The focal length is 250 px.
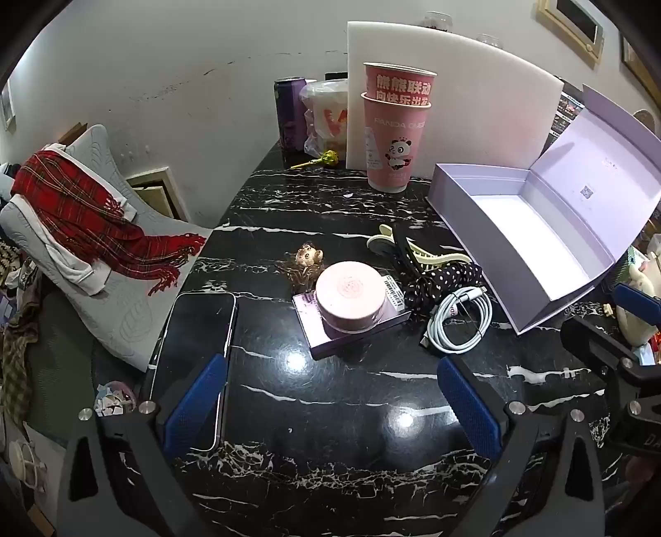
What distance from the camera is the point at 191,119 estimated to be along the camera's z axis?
53.0 cm

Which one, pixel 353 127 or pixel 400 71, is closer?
pixel 400 71

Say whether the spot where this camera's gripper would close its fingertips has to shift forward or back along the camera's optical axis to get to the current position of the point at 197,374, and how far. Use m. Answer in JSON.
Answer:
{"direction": "back", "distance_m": 0.046}

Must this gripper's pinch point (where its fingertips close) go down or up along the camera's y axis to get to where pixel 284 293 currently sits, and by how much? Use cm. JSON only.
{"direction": "up", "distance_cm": 2.2}

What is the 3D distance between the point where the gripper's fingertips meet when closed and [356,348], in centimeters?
7.6

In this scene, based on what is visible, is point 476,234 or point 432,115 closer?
point 476,234

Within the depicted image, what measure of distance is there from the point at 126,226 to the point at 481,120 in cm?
87.5

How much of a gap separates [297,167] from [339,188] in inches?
3.51

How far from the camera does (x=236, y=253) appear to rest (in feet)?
0.89

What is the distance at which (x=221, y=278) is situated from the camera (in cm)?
24.9

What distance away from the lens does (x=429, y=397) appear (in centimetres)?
17.1

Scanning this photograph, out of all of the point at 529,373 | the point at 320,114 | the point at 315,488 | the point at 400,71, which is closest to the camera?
the point at 315,488

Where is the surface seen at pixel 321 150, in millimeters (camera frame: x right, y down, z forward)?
(-14, -215, 383)

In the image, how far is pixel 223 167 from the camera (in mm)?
653

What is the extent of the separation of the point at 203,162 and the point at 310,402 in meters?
0.75

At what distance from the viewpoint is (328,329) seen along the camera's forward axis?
0.19 m

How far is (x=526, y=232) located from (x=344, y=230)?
0.27m

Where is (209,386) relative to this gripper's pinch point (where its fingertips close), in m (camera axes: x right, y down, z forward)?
(-0.049, 0.009, -0.041)

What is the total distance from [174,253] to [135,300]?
18.5 centimetres

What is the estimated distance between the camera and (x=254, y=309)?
0.738 feet

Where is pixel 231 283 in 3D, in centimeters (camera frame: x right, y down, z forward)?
(-9.9, 0.4, 24.4)

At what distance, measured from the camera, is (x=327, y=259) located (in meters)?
0.26

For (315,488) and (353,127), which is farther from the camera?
(353,127)

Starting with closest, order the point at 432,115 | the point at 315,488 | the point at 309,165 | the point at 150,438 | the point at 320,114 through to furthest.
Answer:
the point at 150,438, the point at 315,488, the point at 432,115, the point at 320,114, the point at 309,165

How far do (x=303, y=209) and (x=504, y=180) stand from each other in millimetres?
326

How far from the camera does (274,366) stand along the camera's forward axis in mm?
191

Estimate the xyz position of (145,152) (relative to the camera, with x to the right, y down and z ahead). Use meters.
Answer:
(-0.621, -0.428, 0.606)
